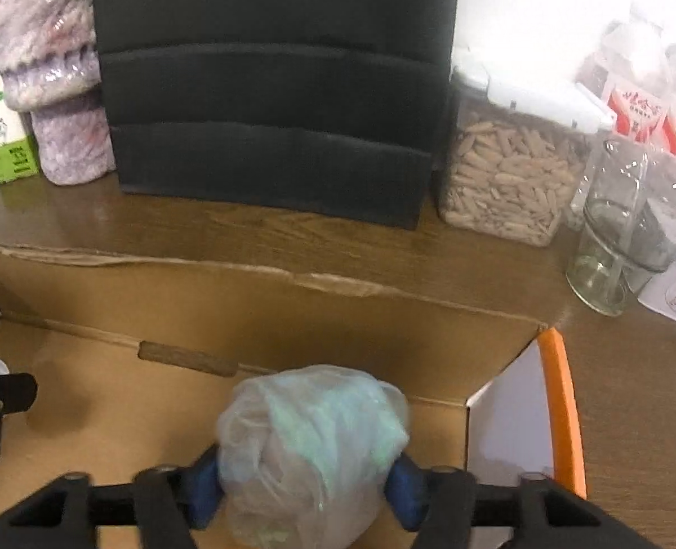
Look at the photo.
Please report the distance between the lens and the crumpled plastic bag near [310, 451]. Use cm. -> ~10.2 cm
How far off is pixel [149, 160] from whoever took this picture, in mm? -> ~311 mm
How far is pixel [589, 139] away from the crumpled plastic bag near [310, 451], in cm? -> ~26.3 cm
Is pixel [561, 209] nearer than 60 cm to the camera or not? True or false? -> true
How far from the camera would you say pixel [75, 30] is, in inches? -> ~9.8 in
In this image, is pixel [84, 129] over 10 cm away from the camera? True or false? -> true
